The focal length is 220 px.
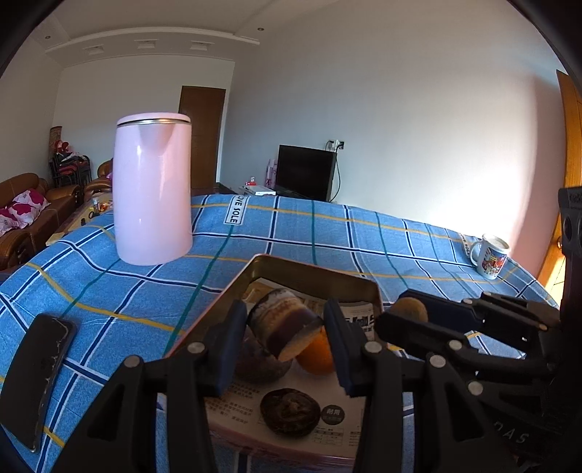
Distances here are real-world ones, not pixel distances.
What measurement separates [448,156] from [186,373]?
4.895ft

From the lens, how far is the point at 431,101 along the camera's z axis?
3.112 ft

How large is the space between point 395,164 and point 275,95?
6.272 ft

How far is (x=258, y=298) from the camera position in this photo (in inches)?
10.10

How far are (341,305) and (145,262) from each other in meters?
0.28

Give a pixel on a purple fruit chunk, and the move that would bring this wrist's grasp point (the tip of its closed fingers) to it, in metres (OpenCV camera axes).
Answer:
(284,326), offset (0.000, 0.004, -0.024)

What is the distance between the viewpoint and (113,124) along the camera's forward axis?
8.254 ft

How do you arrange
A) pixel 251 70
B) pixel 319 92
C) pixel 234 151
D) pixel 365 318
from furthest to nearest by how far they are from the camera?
pixel 234 151 → pixel 251 70 → pixel 319 92 → pixel 365 318

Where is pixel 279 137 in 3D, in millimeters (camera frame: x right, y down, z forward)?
(-60, -1308, 2381)

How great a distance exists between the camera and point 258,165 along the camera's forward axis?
2.89 m

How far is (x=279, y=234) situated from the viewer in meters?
0.42

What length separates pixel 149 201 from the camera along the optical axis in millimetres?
257

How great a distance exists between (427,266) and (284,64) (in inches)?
113.82

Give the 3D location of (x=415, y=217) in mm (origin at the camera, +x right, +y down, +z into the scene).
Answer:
(853, -203, 1258)

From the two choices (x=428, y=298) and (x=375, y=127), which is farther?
(x=375, y=127)

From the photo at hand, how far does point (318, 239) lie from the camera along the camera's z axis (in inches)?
16.60

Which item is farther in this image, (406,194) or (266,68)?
(266,68)

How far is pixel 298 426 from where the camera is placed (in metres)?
0.11
